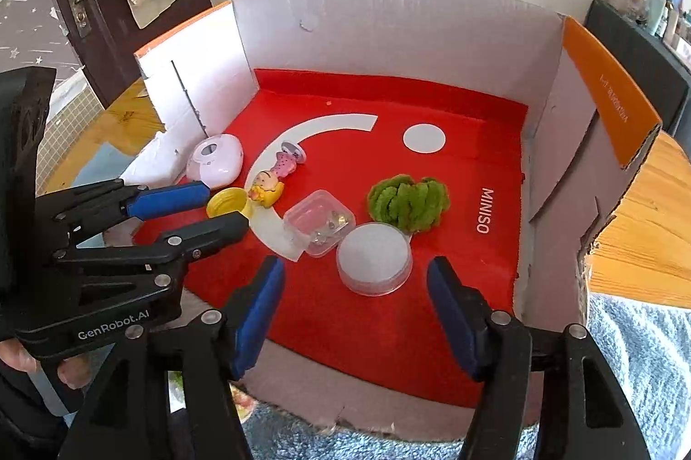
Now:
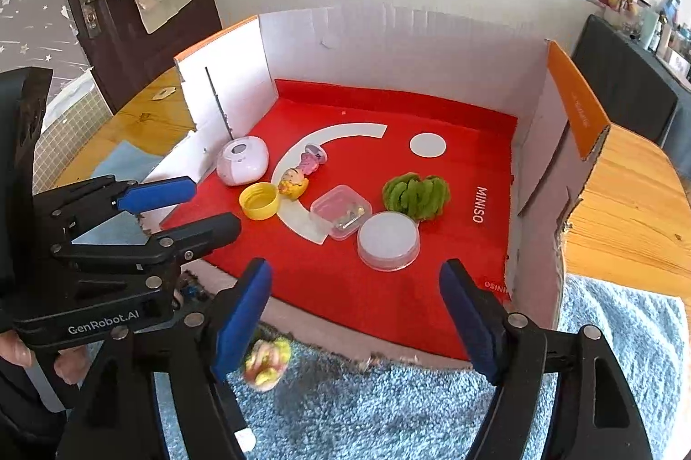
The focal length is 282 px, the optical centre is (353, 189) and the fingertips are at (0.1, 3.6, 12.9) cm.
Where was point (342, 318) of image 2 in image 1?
[317, 354]
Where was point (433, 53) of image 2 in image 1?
[429, 32]
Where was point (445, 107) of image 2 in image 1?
[444, 94]
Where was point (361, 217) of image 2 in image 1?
[342, 229]
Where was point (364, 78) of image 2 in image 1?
[352, 63]
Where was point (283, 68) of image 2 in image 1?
[262, 56]
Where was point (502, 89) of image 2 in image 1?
[510, 72]
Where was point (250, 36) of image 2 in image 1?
[223, 23]
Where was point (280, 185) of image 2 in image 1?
[250, 191]
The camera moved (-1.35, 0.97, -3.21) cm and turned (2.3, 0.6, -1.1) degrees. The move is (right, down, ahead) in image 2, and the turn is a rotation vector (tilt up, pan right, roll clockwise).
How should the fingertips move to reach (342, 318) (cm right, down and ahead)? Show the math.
Match in image 1: (317, 354)
Lens distortion: too large to triangulate
Estimated depth: about 14.6 cm
Right of the camera: about -0.6 cm
Down from the camera: about 7.2 cm
From the fingertips = (right, down, depth) - fingertips = (-0.6, 7.2, 14.6) - (0.1, 3.6, 12.9) = (-0.7, 3.6, 1.7) cm
Between the fingers? no
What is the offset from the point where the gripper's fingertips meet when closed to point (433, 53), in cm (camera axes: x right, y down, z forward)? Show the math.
Match in image 1: (429, 32)
Lens distortion: too large to triangulate
Estimated depth: about 21.3 cm
Right of the camera: about 6.7 cm
Down from the camera: about -11.6 cm
From the fingertips = (right, down, depth) - fingertips = (6.7, -11.6, 21.3) - (0.1, 3.6, 12.9) = (6.6, -15.2, 8.4) cm
Between the fingers? no
